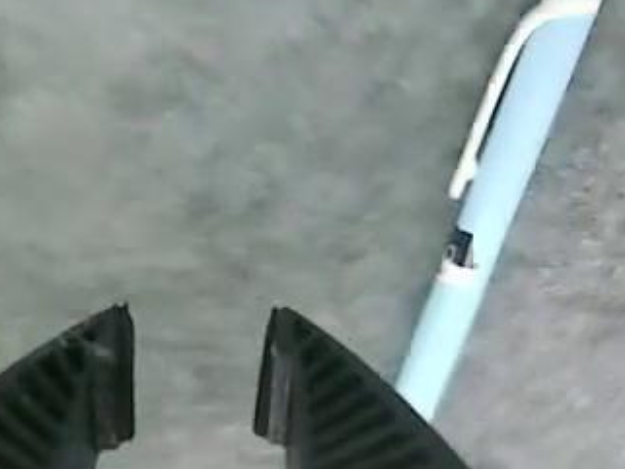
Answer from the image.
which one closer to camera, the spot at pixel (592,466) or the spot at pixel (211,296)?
the spot at pixel (211,296)
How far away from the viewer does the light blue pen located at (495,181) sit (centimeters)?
~20.0 cm
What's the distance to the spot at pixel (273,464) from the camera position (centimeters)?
~23.2 cm
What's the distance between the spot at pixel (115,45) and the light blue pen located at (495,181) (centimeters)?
~8.8 cm
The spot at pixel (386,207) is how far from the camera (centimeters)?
~20.4 cm
